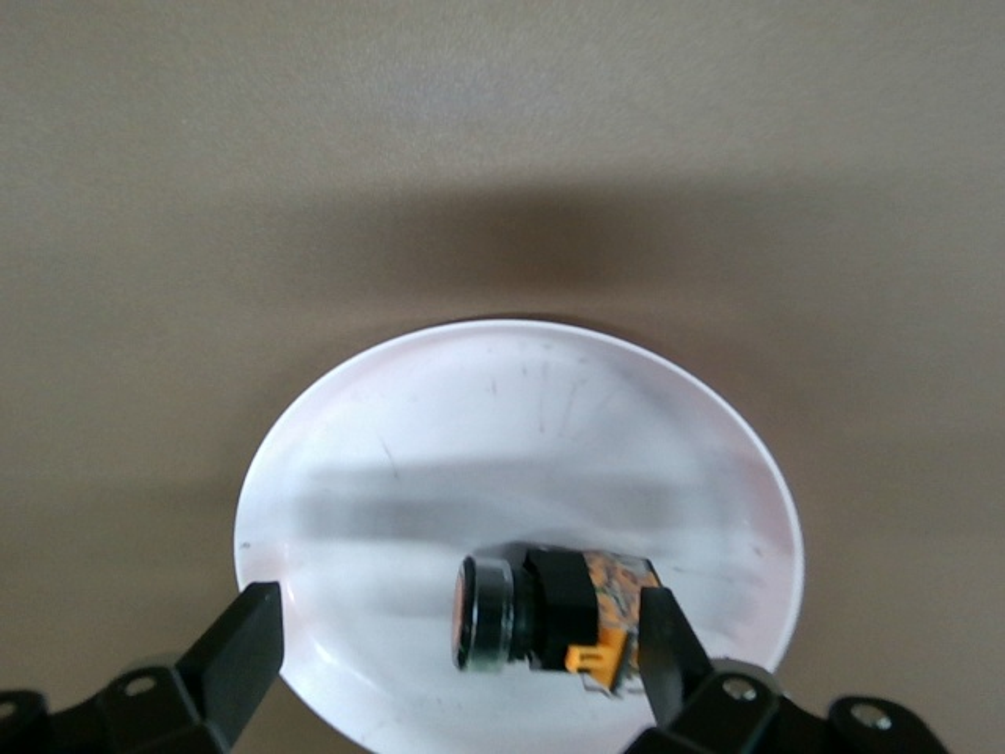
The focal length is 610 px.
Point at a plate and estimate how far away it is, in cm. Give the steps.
Pixel: (456, 440)
Edge pixels: (234, 537), (800, 537)
Apparent span = 800 − 234 = 566 px
True span ≈ 18.1 cm
Distance from the camera = focal length × true span / apparent span = 610 × 18.1 / 566 = 19.5 cm
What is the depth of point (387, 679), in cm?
23.6
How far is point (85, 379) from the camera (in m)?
0.21
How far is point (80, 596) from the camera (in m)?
0.24
